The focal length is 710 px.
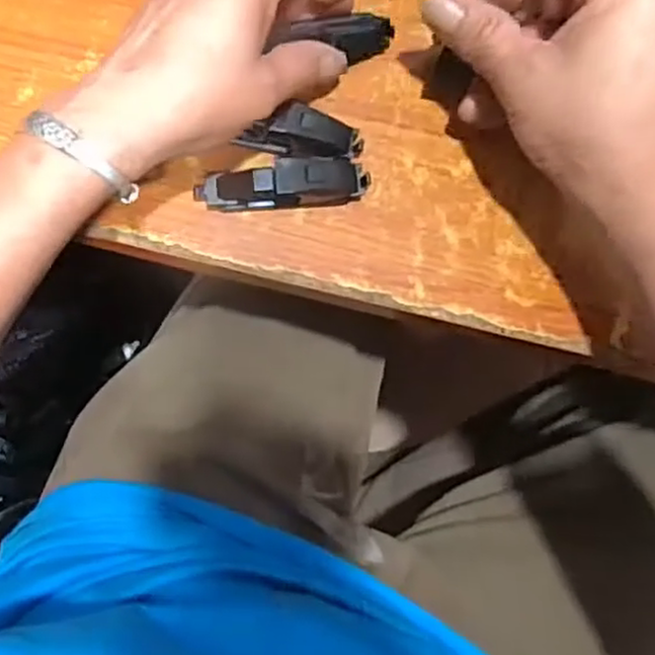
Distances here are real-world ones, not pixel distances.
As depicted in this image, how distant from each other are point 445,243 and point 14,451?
481mm

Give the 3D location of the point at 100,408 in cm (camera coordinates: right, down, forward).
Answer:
(-15.1, 5.3, 44.8)

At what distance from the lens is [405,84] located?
1.210 feet

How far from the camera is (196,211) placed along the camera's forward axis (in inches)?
13.49

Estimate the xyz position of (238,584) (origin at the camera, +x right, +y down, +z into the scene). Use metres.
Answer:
(-0.049, 0.133, 0.372)

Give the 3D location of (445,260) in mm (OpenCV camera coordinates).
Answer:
(52, -33, 360)

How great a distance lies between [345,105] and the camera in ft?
1.191

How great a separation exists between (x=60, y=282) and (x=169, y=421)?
1.161 feet

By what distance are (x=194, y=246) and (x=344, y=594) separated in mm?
203

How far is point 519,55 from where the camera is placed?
0.305 m

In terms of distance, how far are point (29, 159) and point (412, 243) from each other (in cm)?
18.6

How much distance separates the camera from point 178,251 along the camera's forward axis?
1.112ft

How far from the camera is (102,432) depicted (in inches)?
17.32

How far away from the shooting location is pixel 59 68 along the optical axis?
34.3 cm

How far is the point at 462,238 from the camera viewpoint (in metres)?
0.363

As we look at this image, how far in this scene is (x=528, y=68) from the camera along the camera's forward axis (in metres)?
0.303
